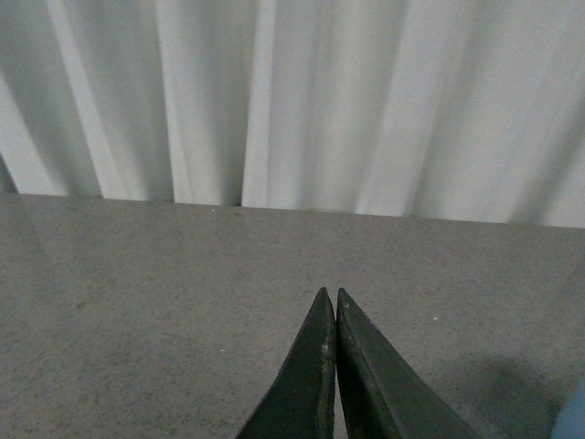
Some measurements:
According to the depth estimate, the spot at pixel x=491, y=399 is 359 mm from the camera.
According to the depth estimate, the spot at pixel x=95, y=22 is 502 mm from the camera.
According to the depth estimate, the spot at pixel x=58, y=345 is 399 mm from the camera.
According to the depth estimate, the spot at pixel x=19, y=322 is 425 mm from the camera.
